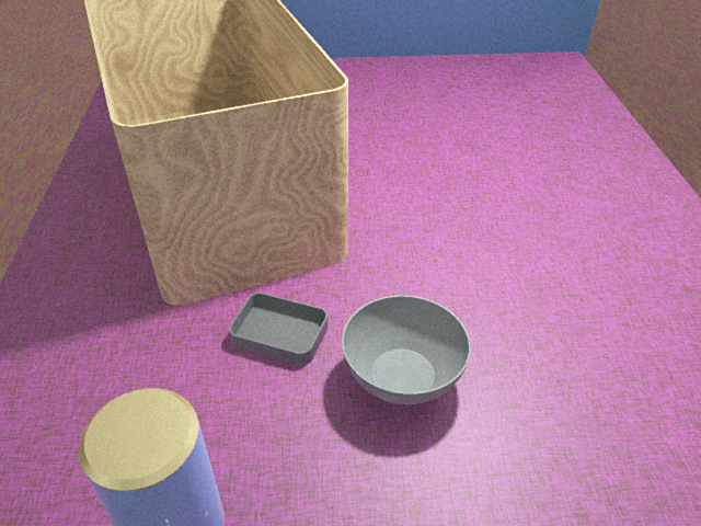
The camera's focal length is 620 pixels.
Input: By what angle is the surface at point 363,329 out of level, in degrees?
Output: 64
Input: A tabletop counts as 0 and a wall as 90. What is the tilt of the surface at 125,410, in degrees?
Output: 0
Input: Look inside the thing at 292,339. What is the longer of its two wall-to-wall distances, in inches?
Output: 3.0
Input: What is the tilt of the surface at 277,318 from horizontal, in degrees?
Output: 0
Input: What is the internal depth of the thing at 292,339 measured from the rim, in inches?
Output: 0.6
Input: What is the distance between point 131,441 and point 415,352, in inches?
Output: 10.6
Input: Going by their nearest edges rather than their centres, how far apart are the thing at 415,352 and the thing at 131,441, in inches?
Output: 5.0
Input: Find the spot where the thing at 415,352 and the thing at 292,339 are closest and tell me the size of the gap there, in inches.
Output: 1.3
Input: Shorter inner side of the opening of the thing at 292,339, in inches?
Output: 2.1
